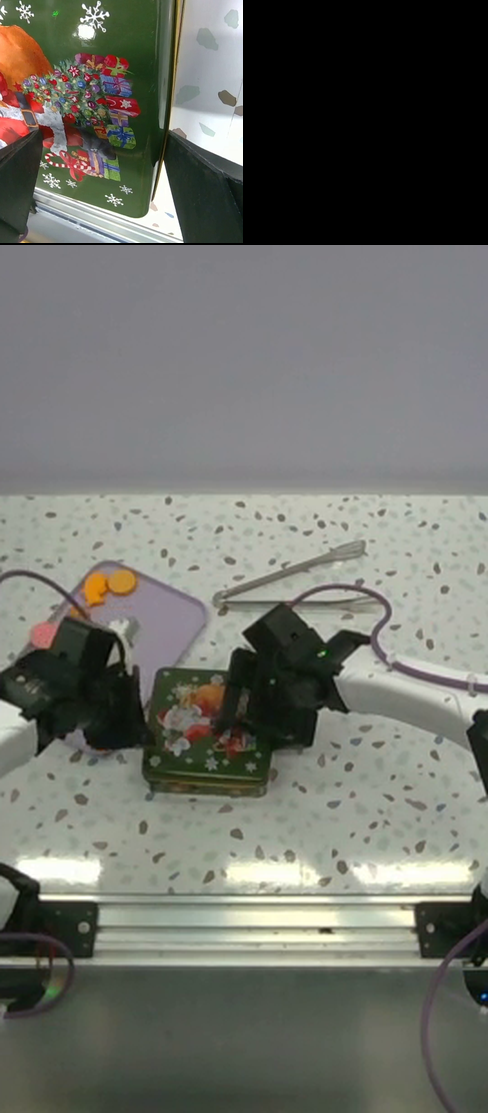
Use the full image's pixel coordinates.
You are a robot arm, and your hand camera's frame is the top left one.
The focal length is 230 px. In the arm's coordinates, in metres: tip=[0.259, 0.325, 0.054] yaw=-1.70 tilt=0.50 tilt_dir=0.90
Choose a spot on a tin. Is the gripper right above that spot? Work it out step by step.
Tin: pixel (60, 53)
Where the gripper would land: (101, 135)
Error right in the image ≈ -0.012 m
Error up in the image ≈ 0.061 m
Image right, in the arm's axes = (cos(yaw), sin(yaw)) = (cos(-1.70), sin(-1.70)) = (-0.129, -0.992)
Image up, in the arm's axes = (-sin(yaw), cos(yaw)) = (0.992, -0.129)
Move = error right * image right + error up * image up = -0.012 * (-0.129, -0.992) + 0.061 * (0.992, -0.129) = (0.062, 0.004) m
Goal = tip + move = (0.259, 0.325) + (0.062, 0.004) = (0.321, 0.329) m
Distance to move = sqrt(0.062^2 + 0.004^2) = 0.062 m
Lined up (within 0.02 m)? 0.062 >= 0.02, so no
